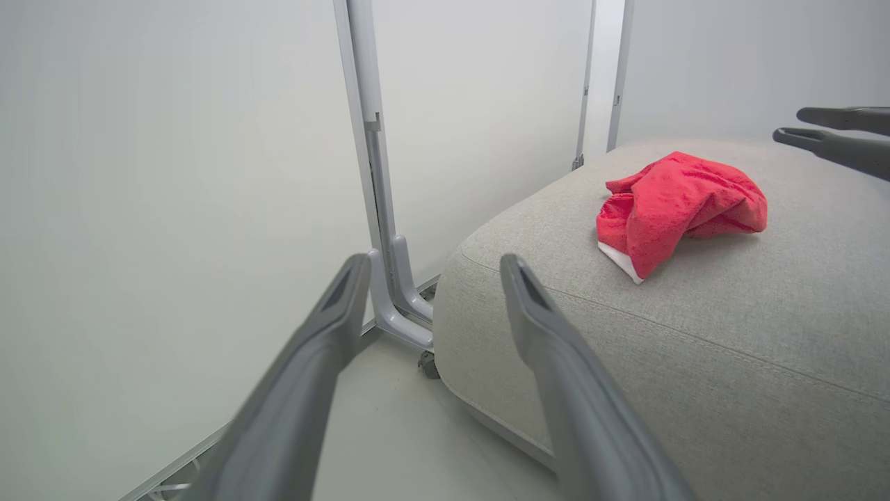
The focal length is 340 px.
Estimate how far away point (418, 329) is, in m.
0.71
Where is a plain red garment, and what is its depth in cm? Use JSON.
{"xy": [690, 195], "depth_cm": 31.3}
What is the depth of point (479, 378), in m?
0.45
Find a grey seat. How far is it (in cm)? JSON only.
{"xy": [740, 345], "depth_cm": 27.1}
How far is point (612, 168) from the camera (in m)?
0.69
